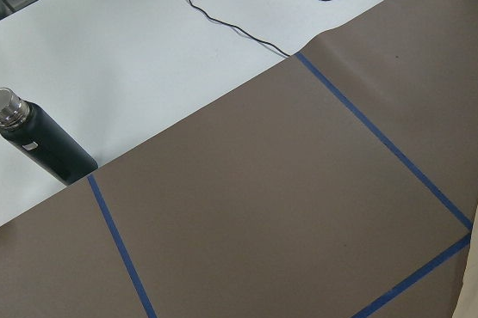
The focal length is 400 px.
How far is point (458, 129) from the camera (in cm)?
57.5
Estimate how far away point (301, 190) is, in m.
0.57
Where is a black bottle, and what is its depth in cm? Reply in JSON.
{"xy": [24, 124], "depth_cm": 58.9}
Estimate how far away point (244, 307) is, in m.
0.51
